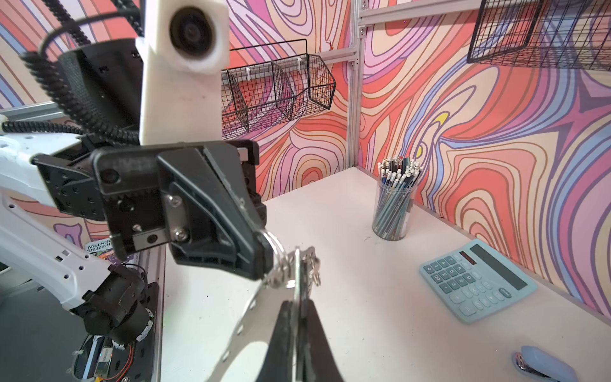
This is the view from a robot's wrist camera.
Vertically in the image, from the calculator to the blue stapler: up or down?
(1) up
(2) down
2
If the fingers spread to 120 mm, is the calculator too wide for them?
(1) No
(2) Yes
2
